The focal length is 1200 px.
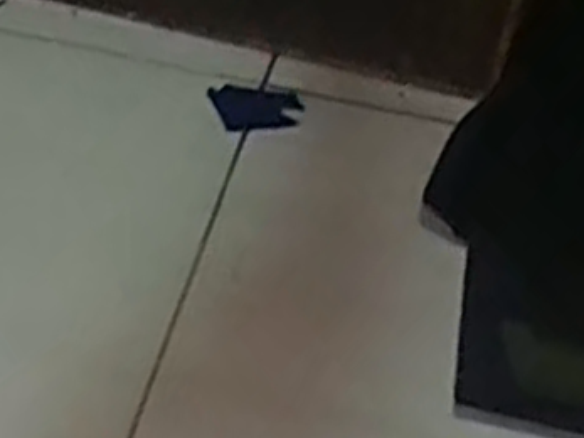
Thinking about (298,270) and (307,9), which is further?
(307,9)

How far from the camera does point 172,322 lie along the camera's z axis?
769mm

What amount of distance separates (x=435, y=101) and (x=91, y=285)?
0.989 ft

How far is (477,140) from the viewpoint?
863 millimetres

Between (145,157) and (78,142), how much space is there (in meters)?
0.057

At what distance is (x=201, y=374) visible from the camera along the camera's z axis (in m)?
0.742

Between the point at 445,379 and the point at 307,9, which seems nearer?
the point at 445,379

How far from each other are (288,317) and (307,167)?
0.453 feet

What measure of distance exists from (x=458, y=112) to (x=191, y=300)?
0.263 m

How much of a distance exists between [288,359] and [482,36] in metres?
0.313

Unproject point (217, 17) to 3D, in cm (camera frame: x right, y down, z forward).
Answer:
(-6.5, -17.5, 105.1)

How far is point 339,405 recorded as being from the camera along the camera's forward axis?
73.2 centimetres

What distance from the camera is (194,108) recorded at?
90.0 centimetres

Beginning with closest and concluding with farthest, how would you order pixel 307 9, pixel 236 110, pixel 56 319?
1. pixel 56 319
2. pixel 236 110
3. pixel 307 9

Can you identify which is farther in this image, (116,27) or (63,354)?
(116,27)

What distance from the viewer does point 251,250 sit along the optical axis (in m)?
0.795

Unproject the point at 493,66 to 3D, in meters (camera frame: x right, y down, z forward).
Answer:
(0.151, -0.114, 0.922)

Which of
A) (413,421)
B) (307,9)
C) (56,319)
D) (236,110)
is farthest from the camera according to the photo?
(307,9)

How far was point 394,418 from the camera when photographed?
722 millimetres

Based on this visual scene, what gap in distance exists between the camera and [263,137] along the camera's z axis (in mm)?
873

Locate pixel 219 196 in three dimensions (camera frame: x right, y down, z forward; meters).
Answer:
(-0.051, -0.016, 0.839)

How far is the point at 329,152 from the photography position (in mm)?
871

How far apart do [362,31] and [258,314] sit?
1.035 feet
